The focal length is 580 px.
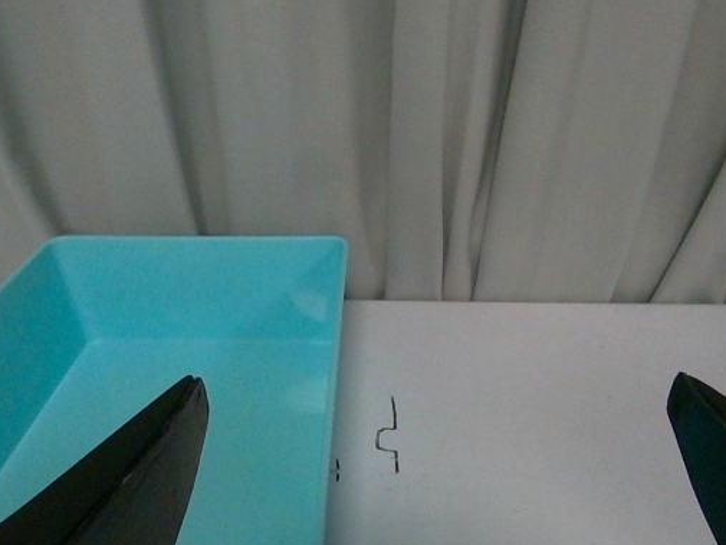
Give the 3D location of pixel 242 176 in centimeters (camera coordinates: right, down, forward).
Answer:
(-10.1, -8.1, 48.2)

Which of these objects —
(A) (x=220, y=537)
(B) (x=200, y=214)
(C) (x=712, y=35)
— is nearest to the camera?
(A) (x=220, y=537)

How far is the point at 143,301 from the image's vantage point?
490 mm

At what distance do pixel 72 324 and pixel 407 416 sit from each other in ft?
0.955

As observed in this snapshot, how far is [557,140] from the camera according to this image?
44.5 centimetres

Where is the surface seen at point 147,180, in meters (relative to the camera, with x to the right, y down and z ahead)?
(-0.179, -0.076, 0.478)

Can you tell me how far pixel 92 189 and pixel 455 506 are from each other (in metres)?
0.392

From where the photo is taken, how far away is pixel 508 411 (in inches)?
17.28

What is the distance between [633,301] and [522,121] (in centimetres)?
24.2

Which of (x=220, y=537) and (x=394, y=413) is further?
(x=394, y=413)

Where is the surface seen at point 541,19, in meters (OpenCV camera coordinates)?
(0.124, -0.176, 0.390)

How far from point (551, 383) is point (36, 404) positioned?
0.402m

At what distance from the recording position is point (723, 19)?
0.407m

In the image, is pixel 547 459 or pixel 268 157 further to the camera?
pixel 268 157

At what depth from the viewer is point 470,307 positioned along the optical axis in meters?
0.552

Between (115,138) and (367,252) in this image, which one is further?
(367,252)

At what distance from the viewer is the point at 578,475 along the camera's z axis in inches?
15.39

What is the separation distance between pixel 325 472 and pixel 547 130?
1.013 ft

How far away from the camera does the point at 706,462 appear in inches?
3.54

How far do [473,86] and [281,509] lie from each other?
32.3cm

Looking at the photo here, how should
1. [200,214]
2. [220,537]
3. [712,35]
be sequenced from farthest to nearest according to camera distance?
[200,214]
[712,35]
[220,537]

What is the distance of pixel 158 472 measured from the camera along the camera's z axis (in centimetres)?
8.3

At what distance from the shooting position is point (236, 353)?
495 mm
